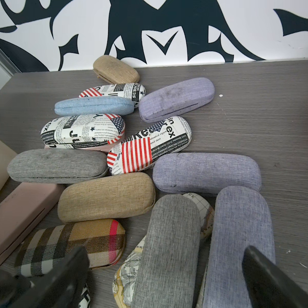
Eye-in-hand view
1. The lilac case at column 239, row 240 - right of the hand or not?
yes
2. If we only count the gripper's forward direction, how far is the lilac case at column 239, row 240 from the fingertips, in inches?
approximately 2.2 inches
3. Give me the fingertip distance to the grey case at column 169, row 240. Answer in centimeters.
approximately 8.7 centimeters
